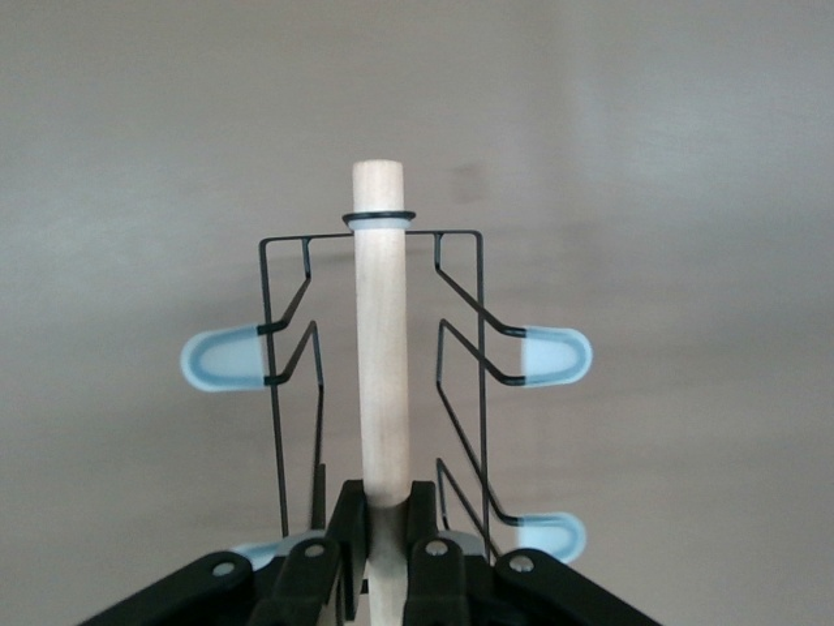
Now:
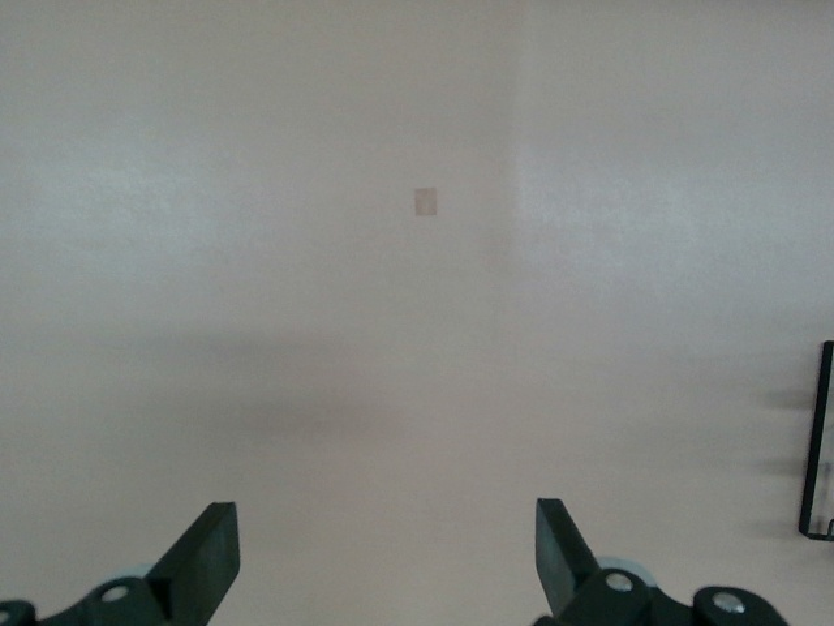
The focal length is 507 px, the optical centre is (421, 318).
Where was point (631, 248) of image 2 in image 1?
[753, 189]
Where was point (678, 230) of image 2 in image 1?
[816, 151]
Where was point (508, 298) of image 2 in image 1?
[598, 289]
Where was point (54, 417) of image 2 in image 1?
[49, 552]
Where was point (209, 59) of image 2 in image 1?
[124, 45]
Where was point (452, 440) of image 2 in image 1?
[555, 481]
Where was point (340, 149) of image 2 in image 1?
[335, 135]
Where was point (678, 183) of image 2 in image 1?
[810, 84]
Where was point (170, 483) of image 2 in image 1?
hidden
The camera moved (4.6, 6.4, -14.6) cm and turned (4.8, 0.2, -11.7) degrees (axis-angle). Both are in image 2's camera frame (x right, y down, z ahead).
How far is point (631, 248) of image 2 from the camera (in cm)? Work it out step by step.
Same point in image 1: (753, 189)
Lens distortion: small
Without the rotation = (753, 189) rotated by (-4.8, -0.2, 11.7) degrees = (761, 302)
Shift in x = 761 - 631 = 130 px
Pixels from centre = 761 - 421 = 340 px
Depth = (focal length * move right - pixels from centre * move ahead) / shift = (507 * 4.6 - 340 * (-14.6)) / 130 = (2332.2 - (-4964)) / 130 = 7296.2 / 130 = 56.1 cm
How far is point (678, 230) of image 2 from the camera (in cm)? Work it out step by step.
Same point in image 1: (816, 151)
Lens distortion: small
Without the rotation = (816, 151) rotated by (-4.8, -0.2, 11.7) degrees = (827, 278)
Shift in x = 827 - 678 = 149 px
Pixels from centre = 827 - 421 = 406 px
Depth = (focal length * move right - pixels from centre * move ahead) / shift = (507 * 4.6 - 406 * (-14.6)) / 149 = (2332.2 - (-5927.6)) / 149 = 8259.8 / 149 = 55.4 cm
